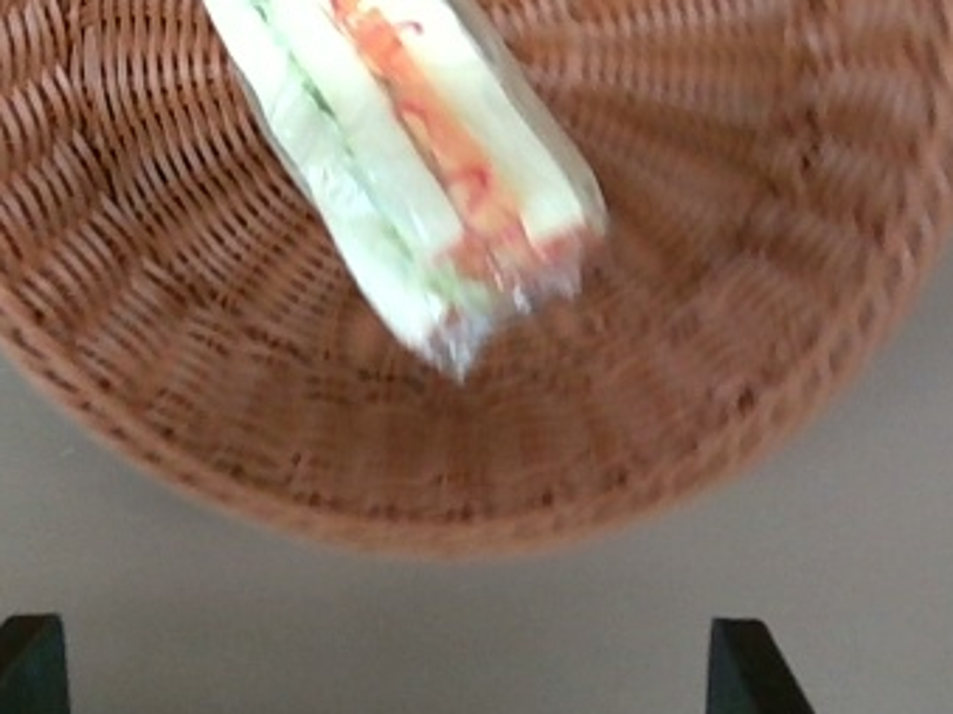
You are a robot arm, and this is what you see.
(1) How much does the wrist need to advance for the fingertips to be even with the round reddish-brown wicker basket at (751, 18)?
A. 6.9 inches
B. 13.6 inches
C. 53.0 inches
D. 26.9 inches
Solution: A
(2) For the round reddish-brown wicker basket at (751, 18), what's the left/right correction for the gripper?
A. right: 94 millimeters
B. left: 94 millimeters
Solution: A
